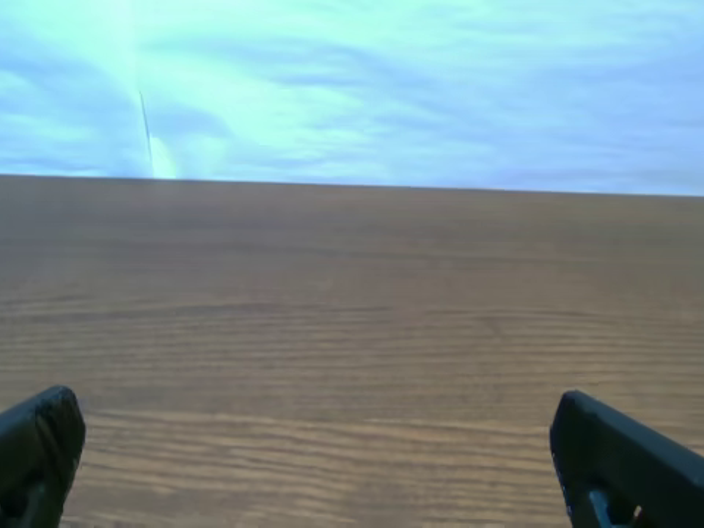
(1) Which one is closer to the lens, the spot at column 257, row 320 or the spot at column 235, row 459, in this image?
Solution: the spot at column 235, row 459
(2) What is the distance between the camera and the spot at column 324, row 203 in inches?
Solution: ~23 inches
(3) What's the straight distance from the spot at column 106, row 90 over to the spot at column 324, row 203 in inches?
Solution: ~12 inches
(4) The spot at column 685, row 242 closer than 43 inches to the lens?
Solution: yes
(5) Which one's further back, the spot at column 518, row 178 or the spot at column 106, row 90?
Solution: the spot at column 518, row 178
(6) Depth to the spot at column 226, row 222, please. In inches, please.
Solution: ~21 inches
